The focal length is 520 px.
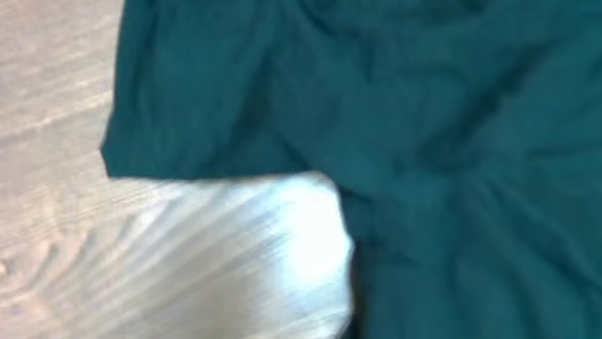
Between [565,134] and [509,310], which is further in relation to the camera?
[565,134]

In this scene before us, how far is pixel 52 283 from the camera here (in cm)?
40.3

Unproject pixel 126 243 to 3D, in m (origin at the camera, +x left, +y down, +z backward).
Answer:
(0.133, 0.057, -0.407)

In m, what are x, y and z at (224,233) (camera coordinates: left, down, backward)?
(0.058, 0.050, -0.408)

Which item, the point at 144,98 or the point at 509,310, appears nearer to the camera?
the point at 509,310

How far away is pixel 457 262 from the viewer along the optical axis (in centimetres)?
36.5

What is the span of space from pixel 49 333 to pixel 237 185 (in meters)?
0.179

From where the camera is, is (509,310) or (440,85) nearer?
(509,310)

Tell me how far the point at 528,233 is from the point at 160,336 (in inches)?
11.26

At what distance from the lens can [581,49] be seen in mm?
400

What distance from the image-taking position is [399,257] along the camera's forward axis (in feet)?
1.222

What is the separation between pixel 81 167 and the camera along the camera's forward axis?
413 millimetres

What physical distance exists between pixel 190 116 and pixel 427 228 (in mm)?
195

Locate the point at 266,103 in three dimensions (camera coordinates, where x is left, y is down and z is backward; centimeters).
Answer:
(2.6, -5.0, -40.3)

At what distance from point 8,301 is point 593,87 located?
47.8 cm

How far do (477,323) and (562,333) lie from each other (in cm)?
6.2

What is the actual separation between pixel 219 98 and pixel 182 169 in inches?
2.38

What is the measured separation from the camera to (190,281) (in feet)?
1.324

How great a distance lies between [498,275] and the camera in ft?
1.179

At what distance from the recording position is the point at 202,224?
1.340 ft

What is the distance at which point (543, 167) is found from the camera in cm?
38.4
